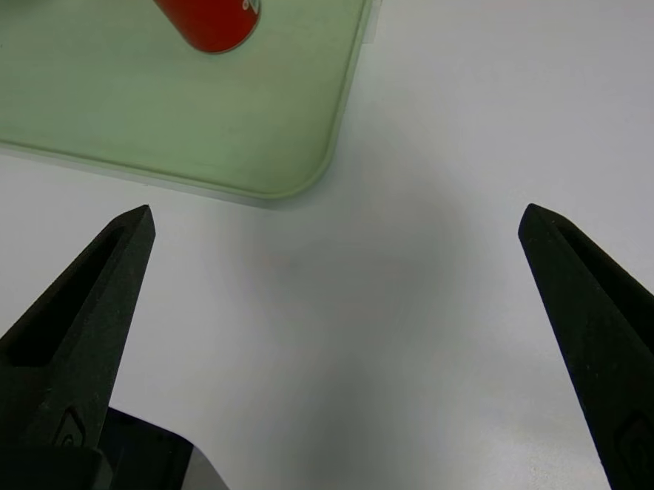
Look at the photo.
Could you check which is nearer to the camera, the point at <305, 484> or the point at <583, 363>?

point at <583, 363>

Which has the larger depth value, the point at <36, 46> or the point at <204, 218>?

point at <36, 46>

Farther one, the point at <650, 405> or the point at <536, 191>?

point at <536, 191>

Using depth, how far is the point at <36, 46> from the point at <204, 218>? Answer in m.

0.202

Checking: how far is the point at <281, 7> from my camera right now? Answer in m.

0.303

